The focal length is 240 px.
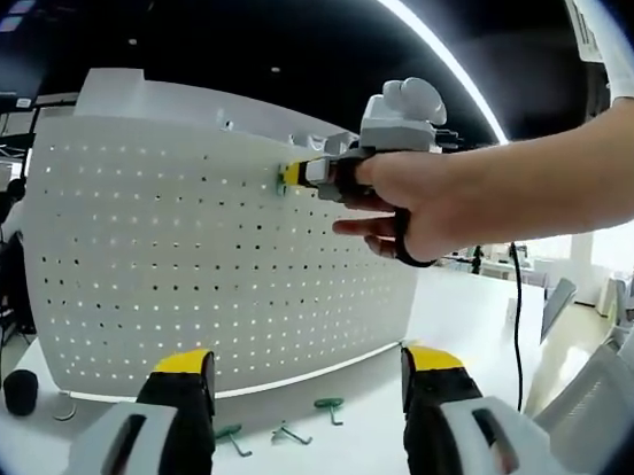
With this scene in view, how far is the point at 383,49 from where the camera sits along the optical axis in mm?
1867

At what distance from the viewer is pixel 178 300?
0.248 meters

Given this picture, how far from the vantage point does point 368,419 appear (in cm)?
27.5

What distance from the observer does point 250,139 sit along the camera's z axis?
0.279 meters

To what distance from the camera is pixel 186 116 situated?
221.5 centimetres

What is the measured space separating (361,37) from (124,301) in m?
2.608

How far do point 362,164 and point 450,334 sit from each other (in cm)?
61.9

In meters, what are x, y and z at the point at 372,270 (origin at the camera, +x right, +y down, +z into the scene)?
(0.102, 0.060, 0.436)

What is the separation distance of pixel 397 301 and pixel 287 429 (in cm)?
35.8

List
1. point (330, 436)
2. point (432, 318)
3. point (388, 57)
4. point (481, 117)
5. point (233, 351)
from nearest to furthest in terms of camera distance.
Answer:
point (330, 436), point (233, 351), point (432, 318), point (388, 57), point (481, 117)

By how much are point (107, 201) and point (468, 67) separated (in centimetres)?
308.7

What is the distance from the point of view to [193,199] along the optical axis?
24.9 centimetres

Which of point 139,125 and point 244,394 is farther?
point 244,394

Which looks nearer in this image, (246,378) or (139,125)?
(139,125)

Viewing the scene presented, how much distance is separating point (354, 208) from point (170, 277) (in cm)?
22.1

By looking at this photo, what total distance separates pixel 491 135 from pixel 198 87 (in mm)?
4435

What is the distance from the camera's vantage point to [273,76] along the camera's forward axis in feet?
7.596

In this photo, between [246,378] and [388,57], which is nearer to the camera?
[246,378]

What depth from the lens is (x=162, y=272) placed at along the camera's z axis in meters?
0.235

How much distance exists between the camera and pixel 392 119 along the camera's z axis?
0.182 meters

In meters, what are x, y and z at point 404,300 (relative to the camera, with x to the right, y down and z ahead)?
(0.203, 0.143, 0.522)

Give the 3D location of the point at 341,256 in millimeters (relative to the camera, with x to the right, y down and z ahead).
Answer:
(40, 30, 388)

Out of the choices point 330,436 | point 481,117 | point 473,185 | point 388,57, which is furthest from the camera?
point 481,117
